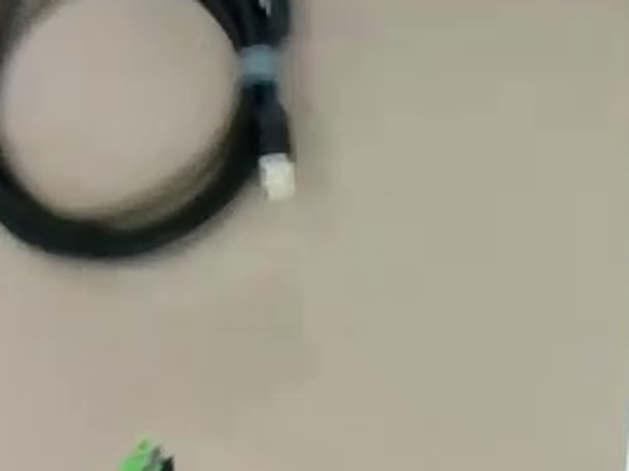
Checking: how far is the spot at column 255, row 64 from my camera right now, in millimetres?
Approx. 339 mm.
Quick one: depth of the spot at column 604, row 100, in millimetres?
Approx. 353 mm.
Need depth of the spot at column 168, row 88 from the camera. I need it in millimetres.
Approx. 362 mm.
